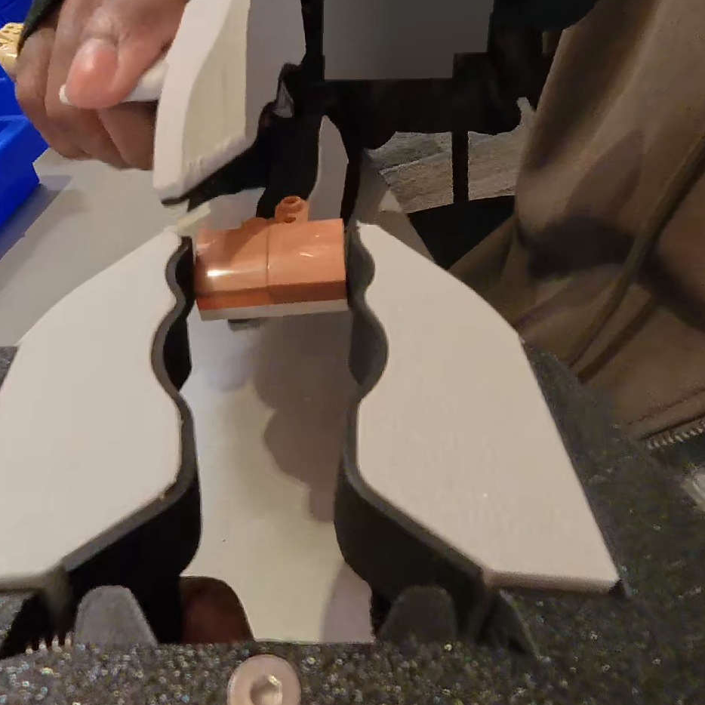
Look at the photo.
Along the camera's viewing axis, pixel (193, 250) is 127 mm out.
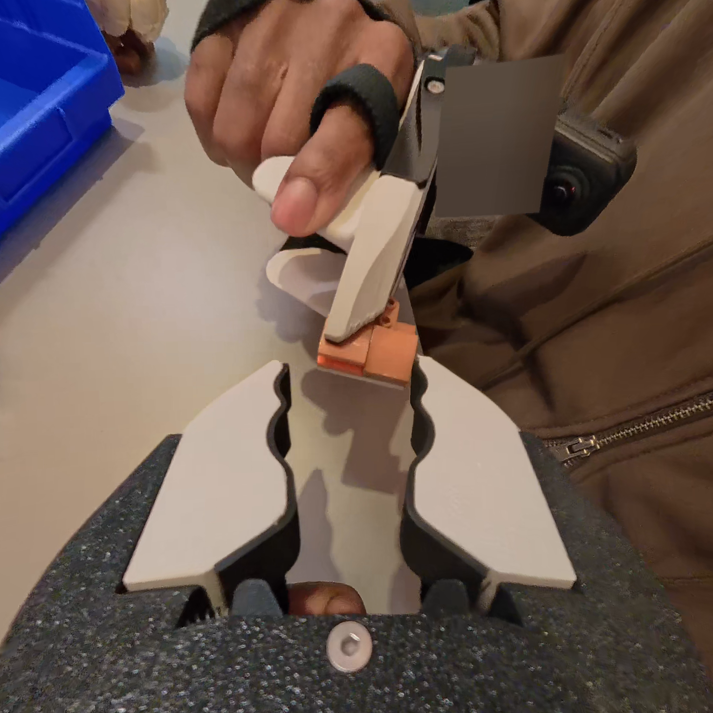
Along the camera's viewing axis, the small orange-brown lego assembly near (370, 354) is 130 mm out.
